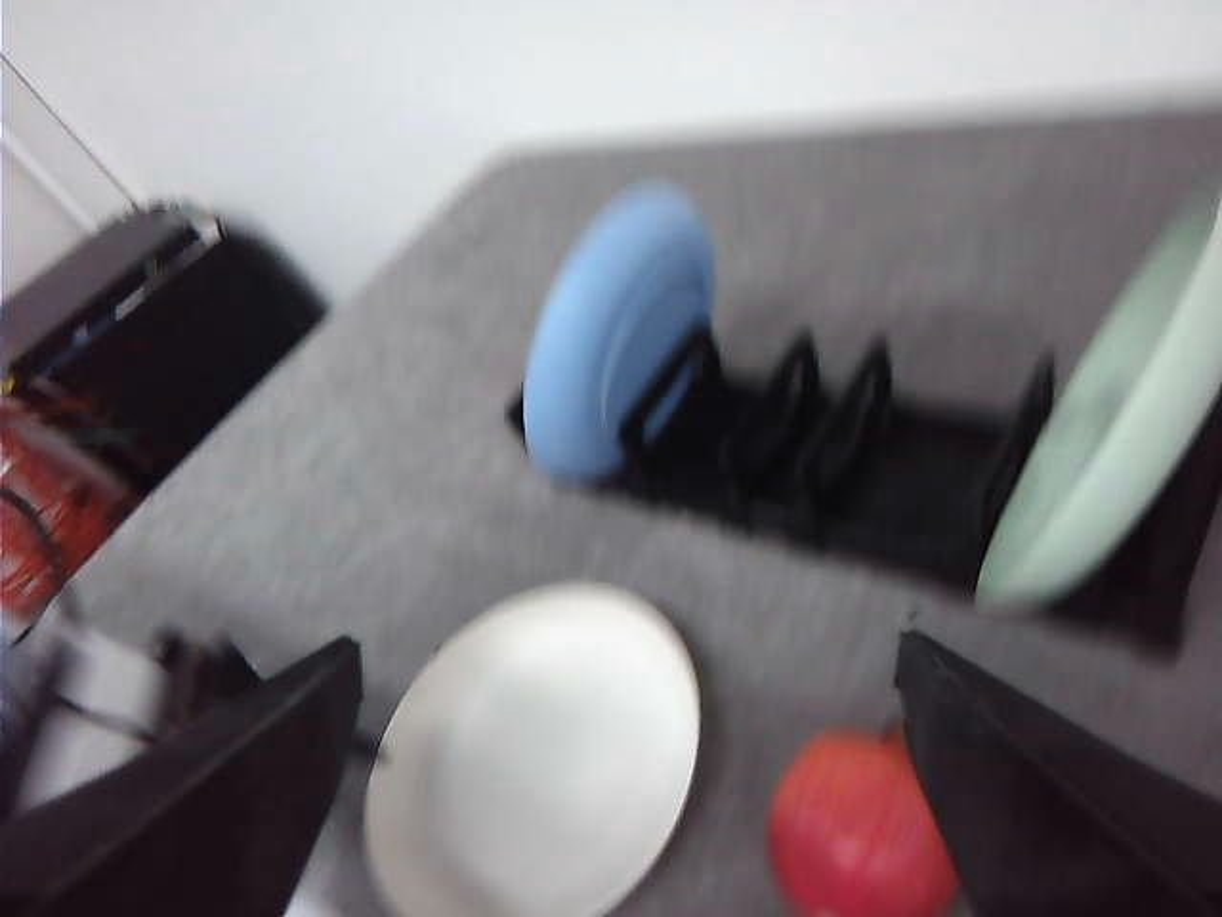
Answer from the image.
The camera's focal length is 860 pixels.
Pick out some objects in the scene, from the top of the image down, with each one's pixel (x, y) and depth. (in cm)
1. blue plate: [638, 279], 48.1 cm
2. white plate: [1138, 396], 28.5 cm
3. white plate: [541, 763], 48.4 cm
4. red apple: [854, 831], 32.7 cm

